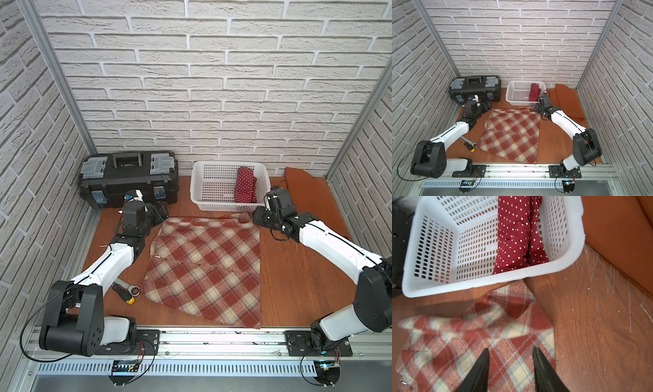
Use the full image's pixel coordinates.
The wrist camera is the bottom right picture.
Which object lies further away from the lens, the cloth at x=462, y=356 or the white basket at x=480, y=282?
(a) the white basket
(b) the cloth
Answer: b
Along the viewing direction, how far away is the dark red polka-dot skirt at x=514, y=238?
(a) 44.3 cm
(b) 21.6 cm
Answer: b
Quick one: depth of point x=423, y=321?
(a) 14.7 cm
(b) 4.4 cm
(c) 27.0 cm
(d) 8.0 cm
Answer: c
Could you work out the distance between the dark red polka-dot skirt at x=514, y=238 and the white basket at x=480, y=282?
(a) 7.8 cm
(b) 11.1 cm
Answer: b
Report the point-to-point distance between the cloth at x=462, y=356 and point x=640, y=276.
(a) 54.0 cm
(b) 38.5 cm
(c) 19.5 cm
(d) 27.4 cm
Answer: b
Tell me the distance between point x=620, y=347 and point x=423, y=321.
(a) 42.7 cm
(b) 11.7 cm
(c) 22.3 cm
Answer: a
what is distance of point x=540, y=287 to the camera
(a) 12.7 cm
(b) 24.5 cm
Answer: b
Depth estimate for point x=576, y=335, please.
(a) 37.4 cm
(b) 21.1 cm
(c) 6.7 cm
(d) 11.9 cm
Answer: b
